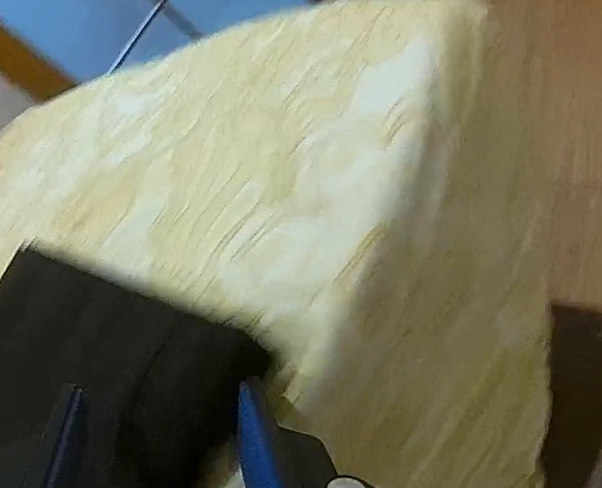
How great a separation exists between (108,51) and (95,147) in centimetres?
90.2

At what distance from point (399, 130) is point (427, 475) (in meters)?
0.12

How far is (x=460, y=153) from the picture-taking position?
159 mm

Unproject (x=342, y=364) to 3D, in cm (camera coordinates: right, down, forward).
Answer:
(1.1, 3.0, 12.8)

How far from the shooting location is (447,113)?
15.6 centimetres

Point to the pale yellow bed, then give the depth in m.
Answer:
(287,159), 0.169 m

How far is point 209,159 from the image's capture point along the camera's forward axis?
197 mm

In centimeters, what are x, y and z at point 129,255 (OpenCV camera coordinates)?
(-6.7, 0.4, 19.3)

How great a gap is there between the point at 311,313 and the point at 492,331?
0.10m

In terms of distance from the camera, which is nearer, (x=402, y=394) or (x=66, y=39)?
(x=402, y=394)

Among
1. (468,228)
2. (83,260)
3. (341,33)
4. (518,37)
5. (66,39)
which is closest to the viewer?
(468,228)

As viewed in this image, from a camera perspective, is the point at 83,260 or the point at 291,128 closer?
the point at 291,128

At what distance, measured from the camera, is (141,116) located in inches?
10.25

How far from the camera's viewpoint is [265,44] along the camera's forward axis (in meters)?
0.22

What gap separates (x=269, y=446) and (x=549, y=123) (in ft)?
3.73

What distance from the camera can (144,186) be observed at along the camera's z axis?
0.22 metres

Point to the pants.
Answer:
(110, 359)

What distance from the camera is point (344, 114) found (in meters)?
0.17

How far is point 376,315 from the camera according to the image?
136 mm
